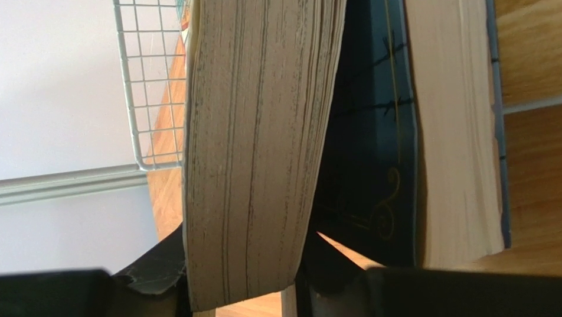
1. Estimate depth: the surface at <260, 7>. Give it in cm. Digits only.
6.8
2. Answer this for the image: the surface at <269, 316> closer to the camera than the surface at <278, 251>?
no
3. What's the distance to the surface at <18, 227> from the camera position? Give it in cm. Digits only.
75.9
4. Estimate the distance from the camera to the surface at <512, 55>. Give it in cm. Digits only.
10.4
